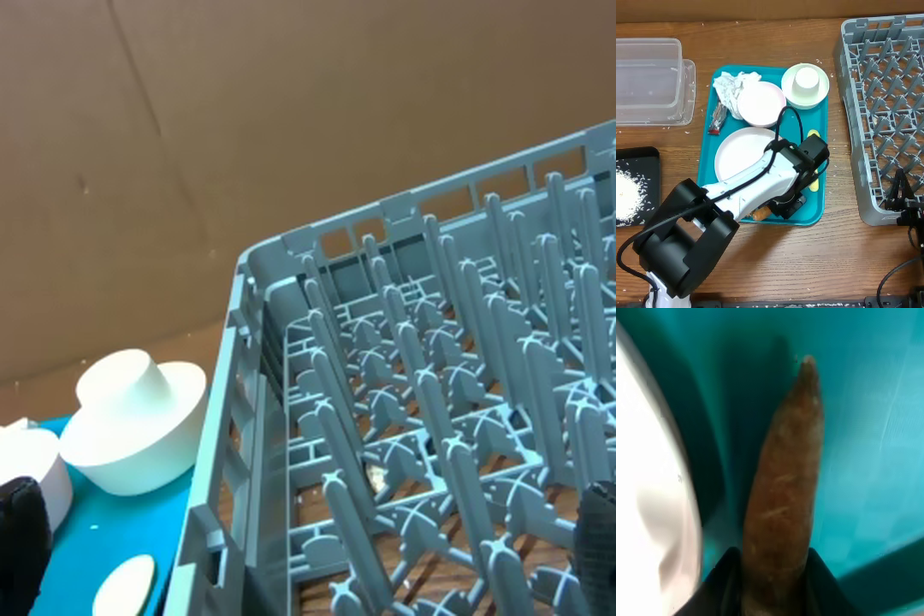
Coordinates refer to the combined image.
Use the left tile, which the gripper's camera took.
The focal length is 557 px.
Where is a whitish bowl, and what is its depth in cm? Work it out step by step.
Position in the image: (141, 449)
Opposite edges: (116, 495), (151, 356)
Span in the image = sqrt((151 - 116)^2 + (495 - 356)^2) = 143 px
Real span: about 10.4 cm
Distance = focal length * real span / span in the image = 557 * 10.4 / 143 = 40.5 cm
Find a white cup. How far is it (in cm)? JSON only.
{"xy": [119, 381], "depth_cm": 40.5}
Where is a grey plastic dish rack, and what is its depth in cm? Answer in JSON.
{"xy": [536, 343], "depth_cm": 27.1}
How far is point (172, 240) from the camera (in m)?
0.62
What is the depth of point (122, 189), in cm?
58.9
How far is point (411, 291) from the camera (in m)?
0.50
